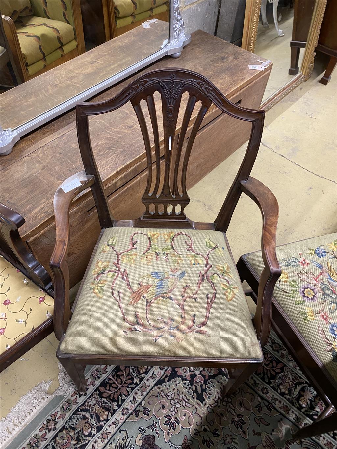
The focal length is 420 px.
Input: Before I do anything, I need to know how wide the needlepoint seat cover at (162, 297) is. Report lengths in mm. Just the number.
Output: 470
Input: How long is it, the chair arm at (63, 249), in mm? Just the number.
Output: 432
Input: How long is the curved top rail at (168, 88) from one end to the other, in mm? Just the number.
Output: 498
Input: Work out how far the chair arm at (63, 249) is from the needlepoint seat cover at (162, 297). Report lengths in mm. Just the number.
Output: 318
